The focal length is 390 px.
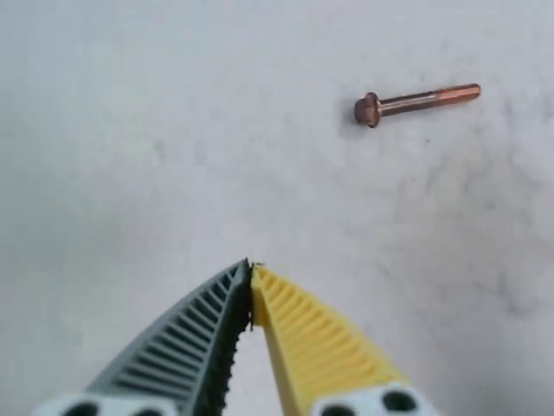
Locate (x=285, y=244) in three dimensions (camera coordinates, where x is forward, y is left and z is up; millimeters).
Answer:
(224, -4, -20)

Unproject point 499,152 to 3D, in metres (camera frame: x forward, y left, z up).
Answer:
(0.237, -0.134, 0.035)

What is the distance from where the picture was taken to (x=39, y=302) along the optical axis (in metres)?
0.21

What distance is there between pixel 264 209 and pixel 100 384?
15.4 centimetres

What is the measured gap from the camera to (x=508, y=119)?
241 millimetres

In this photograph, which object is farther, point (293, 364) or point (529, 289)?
point (529, 289)

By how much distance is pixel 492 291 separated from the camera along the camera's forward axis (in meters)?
0.22

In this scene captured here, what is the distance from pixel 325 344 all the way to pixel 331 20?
0.22 m

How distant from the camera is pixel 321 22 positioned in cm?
25.4

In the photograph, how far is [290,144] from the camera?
23.6 centimetres

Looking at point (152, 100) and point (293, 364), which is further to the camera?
point (152, 100)

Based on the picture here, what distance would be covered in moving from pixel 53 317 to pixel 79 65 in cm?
15.2

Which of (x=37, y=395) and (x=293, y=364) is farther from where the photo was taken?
(x=37, y=395)

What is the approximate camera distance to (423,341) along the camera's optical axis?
0.708ft

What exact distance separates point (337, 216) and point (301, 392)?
15.4 cm

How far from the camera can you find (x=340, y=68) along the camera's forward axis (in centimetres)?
24.7

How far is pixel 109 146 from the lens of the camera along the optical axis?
0.23m

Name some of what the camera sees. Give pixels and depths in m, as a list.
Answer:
- bolt (416,100): 0.231 m
